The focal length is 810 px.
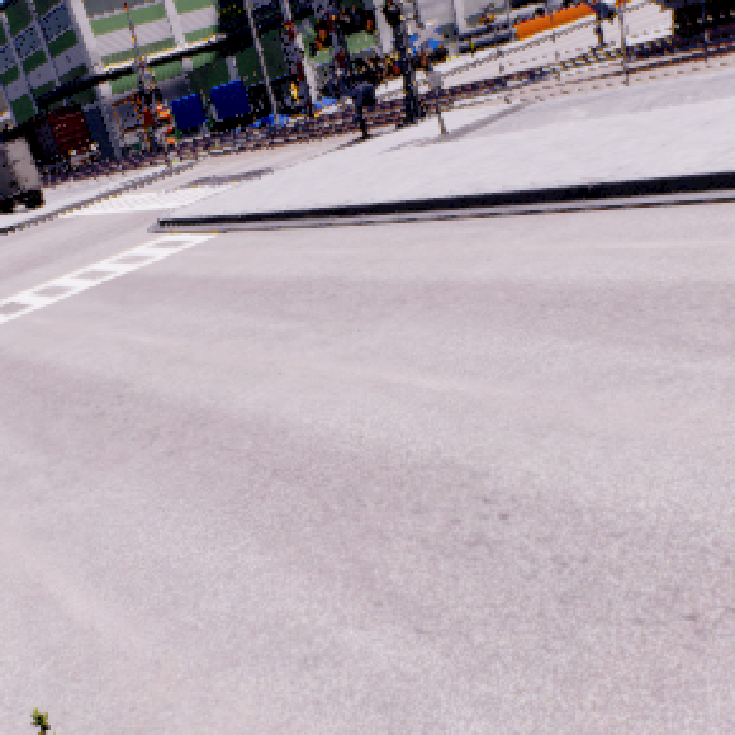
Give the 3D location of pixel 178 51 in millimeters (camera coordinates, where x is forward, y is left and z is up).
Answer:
(68770, 16207, 26306)

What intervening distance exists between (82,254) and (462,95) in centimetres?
1756

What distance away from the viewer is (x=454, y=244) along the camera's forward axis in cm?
1234

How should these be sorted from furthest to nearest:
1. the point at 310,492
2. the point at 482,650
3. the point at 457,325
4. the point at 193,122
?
the point at 193,122, the point at 457,325, the point at 310,492, the point at 482,650

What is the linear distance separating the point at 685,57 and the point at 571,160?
32.0 feet

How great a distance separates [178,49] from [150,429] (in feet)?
223

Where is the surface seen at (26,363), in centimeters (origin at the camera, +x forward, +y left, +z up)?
(1228, 543, 7)

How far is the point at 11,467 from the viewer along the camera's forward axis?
8230 millimetres

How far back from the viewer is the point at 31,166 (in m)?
46.8

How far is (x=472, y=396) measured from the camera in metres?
7.21

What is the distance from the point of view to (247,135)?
4565 centimetres

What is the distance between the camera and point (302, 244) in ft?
50.2

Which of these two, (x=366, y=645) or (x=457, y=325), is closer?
(x=366, y=645)

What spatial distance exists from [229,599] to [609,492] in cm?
252

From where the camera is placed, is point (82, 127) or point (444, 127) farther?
point (82, 127)

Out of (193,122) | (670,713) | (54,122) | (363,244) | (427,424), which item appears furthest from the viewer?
(54,122)

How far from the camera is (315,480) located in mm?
6400

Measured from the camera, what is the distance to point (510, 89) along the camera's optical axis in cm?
2891

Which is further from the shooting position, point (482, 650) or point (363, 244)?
point (363, 244)

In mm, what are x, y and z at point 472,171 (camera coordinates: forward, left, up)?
(16165, -1871, 3679)

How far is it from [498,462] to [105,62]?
69246mm

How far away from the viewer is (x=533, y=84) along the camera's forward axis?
91.3 ft

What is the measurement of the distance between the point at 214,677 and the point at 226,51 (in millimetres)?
75817
